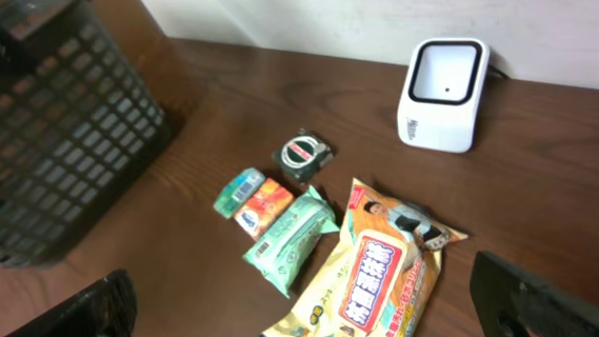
Quick check: how far is the surface at (254, 217) from the surface at (284, 273)? In cm, please. Answer in JSON.
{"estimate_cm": 9.1}
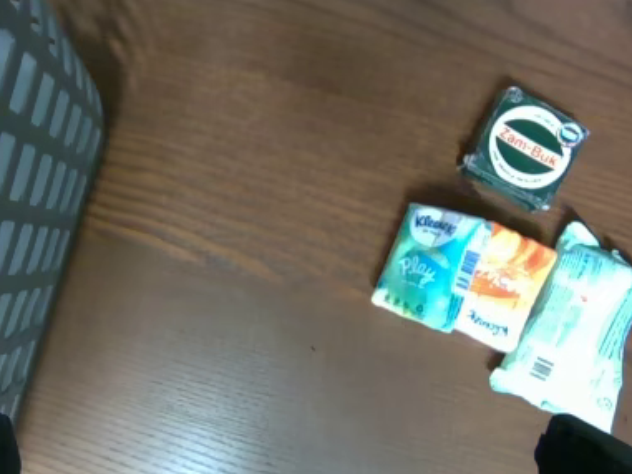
Quick check: how far is the surface at (360, 358) from the surface at (286, 12)? In cm, please. Answer in JSON.
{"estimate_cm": 25.5}
